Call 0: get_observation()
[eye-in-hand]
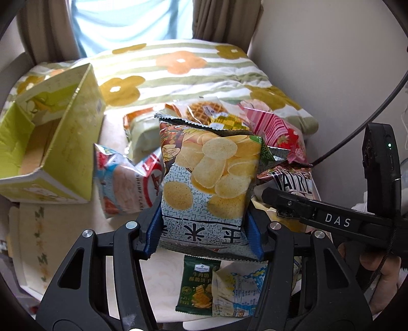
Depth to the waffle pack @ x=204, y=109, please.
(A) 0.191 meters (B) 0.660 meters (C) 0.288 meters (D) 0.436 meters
C
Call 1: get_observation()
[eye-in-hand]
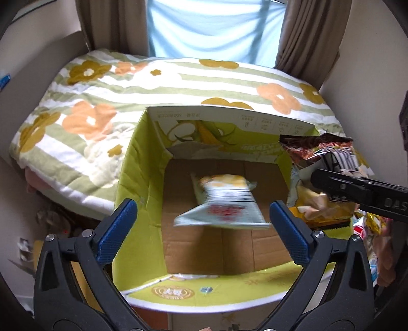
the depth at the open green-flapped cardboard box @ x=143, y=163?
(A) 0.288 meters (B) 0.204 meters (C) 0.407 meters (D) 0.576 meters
B
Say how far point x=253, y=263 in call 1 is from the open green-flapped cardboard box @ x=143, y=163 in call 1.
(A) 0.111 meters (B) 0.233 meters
B
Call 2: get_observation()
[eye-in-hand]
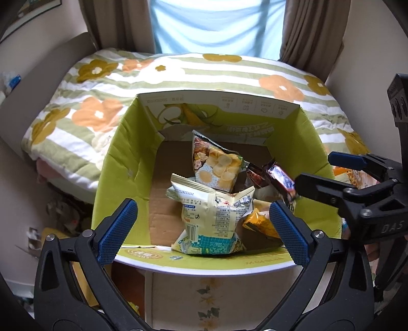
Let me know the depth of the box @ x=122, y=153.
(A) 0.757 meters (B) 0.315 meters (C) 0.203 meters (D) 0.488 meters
C
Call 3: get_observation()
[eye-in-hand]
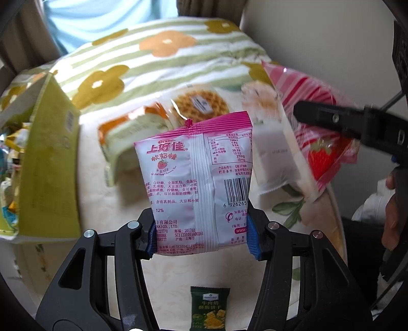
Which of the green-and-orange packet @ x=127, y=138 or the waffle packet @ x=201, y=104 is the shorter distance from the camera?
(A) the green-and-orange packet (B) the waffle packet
A
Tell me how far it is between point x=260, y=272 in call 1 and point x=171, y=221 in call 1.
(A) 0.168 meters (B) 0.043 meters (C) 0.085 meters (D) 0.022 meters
A
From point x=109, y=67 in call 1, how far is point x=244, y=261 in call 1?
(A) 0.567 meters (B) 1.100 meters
B
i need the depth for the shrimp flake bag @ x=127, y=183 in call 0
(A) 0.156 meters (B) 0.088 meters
A
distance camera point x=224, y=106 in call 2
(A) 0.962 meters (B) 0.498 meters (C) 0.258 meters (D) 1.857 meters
C
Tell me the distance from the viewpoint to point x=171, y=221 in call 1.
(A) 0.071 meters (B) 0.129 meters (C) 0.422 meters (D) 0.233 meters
D
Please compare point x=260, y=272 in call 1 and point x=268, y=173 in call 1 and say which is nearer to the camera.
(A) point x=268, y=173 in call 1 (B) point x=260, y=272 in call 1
B
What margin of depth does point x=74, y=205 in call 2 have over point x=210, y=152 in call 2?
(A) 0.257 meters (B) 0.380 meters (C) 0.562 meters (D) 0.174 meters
C
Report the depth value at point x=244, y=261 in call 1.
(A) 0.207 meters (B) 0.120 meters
A
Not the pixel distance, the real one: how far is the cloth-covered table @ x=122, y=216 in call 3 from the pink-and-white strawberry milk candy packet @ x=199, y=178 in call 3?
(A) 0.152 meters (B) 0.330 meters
A
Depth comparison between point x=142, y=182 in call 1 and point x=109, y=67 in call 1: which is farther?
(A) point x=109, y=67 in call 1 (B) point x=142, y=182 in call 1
A
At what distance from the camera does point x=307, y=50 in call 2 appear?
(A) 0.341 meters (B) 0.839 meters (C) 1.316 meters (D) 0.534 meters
B
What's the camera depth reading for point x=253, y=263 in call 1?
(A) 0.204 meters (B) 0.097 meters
A
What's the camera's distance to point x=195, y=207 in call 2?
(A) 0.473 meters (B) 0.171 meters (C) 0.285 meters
B
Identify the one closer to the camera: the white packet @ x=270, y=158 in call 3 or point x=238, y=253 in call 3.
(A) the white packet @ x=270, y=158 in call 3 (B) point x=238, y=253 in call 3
B
